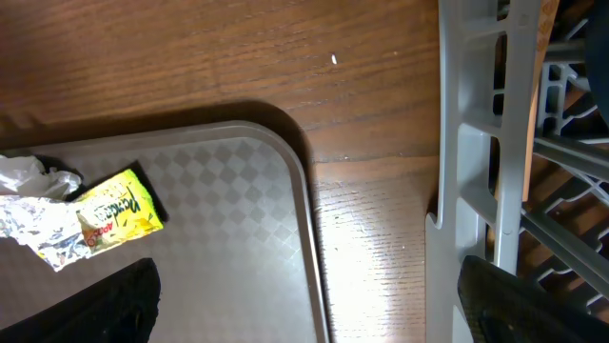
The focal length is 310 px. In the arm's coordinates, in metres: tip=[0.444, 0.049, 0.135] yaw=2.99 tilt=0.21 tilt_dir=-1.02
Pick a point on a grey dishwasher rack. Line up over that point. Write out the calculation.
Grey dishwasher rack: pixel (467, 143)
Where the gripper would land: (329, 165)
Error right in the picture ~ 0.072 m
Error up in the picture ~ 0.031 m
Picture right, in the arm's axes = (cos(yaw), sin(yaw)) = (cos(2.99), sin(2.99)) = (-0.989, 0.151)
Picture up, in the arm's axes = (-sin(yaw), cos(yaw)) = (-0.151, -0.989)
Move = error right * picture right + error up * picture up = 0.072 * (-0.989, 0.151) + 0.031 * (-0.151, -0.989) = (-0.076, -0.020) m
Target = tip + move = (0.444, 0.049) + (-0.076, -0.020) = (0.368, 0.029) m
Length of the move = sqrt((-0.076)**2 + (-0.020)**2) = 0.079 m
Lined up before the move (within 0.02 m)? 0.079 >= 0.02, so no
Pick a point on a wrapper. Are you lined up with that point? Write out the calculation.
Wrapper: pixel (113, 210)
Where the gripper would land: (329, 165)
Error right in the picture ~ -0.180 m
Error up in the picture ~ -0.044 m
Picture right, in the arm's axes = (cos(yaw), sin(yaw)) = (cos(2.99), sin(2.99)) = (-0.989, 0.151)
Picture up, in the arm's axes = (-sin(yaw), cos(yaw)) = (-0.151, -0.989)
Move = error right * picture right + error up * picture up = -0.180 * (-0.989, 0.151) + (-0.044) * (-0.151, -0.989) = (0.185, 0.016) m
Target = tip + move = (0.444, 0.049) + (0.185, 0.016) = (0.629, 0.065) m
Length of the move = sqrt(0.185**2 + 0.016**2) = 0.186 m
Lined up (within 0.02 m)? 0.186 >= 0.02, so no
